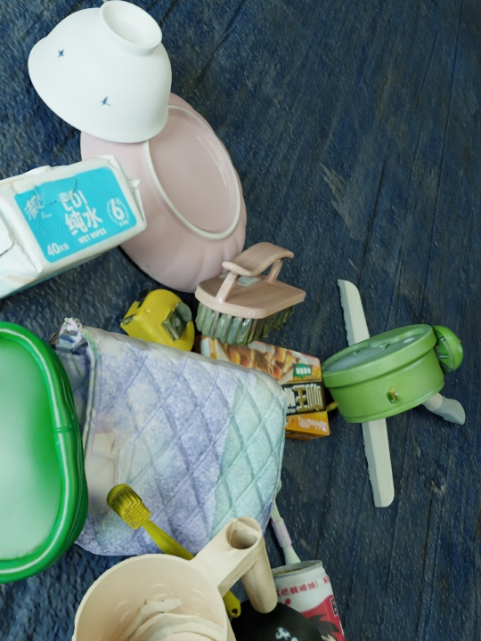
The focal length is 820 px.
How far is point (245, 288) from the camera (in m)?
0.63
